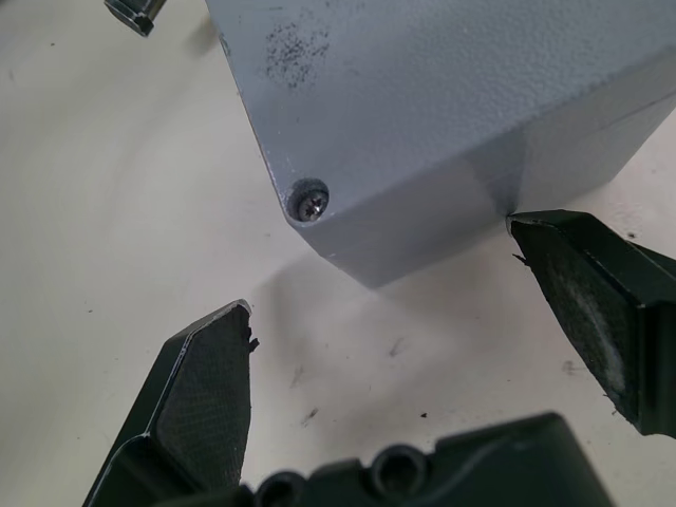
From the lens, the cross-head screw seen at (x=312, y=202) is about 2.7 inches away.
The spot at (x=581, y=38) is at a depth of 2.5 inches.
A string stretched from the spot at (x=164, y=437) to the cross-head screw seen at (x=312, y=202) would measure 1.7 inches.
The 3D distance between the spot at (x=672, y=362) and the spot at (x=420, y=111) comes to 2.1 inches.
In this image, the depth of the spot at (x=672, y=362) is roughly 2.4 inches.
